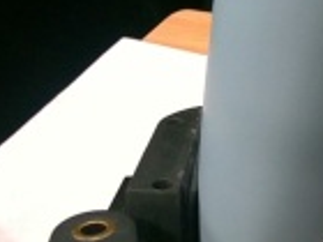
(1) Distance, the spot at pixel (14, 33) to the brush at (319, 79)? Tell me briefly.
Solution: Straight line: 131.9 cm.
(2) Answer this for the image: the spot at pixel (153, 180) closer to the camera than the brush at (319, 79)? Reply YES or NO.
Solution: NO
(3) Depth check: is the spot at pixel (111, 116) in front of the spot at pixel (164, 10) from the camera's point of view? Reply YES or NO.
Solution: YES
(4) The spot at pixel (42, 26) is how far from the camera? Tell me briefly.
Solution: 135.1 cm or so.
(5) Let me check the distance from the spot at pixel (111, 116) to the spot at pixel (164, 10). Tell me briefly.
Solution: Just about 109.0 cm.
